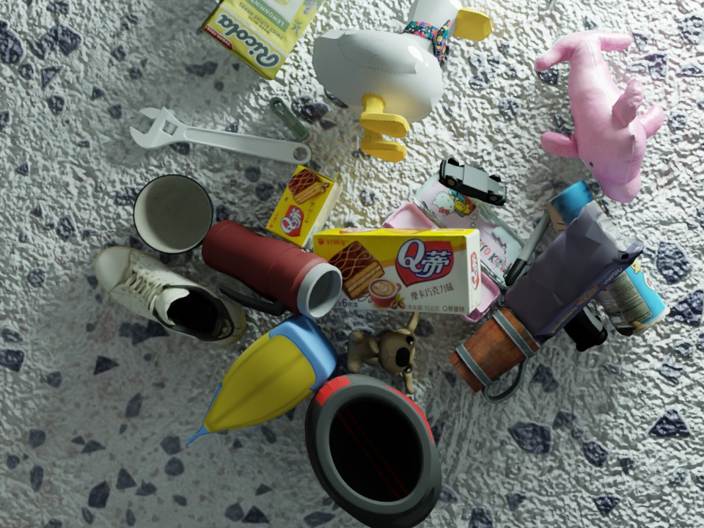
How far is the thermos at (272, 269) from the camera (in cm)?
93.6
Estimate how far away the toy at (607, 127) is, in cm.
95.9
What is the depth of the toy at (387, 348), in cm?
97.6
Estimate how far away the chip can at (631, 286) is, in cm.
98.1
